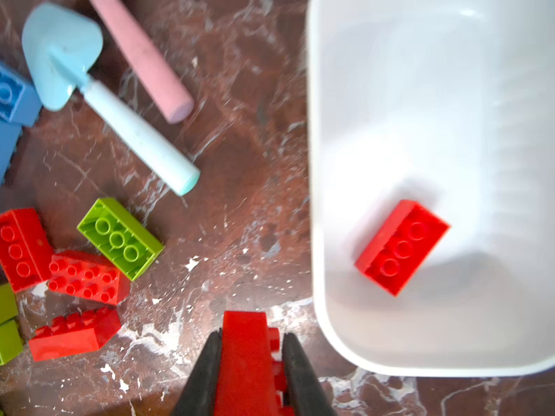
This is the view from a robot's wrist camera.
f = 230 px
Along the camera's viewing axis, the point at (127, 123) is 17 cm out.
Relative to the camera, the point at (527, 207) sits at a depth of 19 cm.
The Euclidean distance from the point at (527, 207) to the point at (225, 29) measures 26 cm.
The point at (1, 146) lies at roughly 18 cm from the camera.
